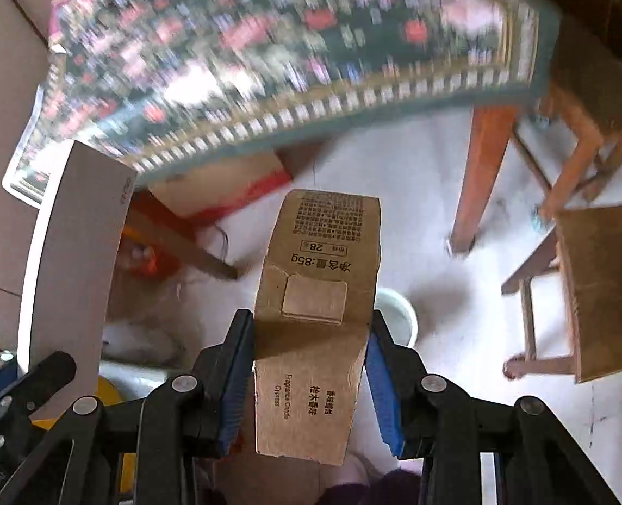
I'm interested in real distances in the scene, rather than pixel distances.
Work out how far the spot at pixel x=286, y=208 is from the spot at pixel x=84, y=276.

Taking depth into account, the spot at pixel x=286, y=208 and the spot at pixel x=84, y=276 are 11.8 cm apart.

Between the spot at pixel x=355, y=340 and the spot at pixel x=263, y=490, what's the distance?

The direct distance between the spot at pixel x=355, y=340 and the spot at pixel x=263, y=490 works out to 94.9 cm.

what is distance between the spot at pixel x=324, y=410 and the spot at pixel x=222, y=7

A straight line from the spot at pixel x=324, y=410 to the spot at pixel x=222, y=7 would be 41.7 cm long.

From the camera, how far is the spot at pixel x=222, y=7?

The spot at pixel x=222, y=7 has a depth from the camera of 31.1 cm.

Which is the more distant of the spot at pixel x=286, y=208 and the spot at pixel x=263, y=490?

As for the spot at pixel x=286, y=208 and the spot at pixel x=263, y=490, the farther away is the spot at pixel x=263, y=490.

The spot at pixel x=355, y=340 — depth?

From the lens, the spot at pixel x=355, y=340 is about 10.7 cm away.

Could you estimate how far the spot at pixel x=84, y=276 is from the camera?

The spot at pixel x=84, y=276 sits 14.8 cm from the camera.

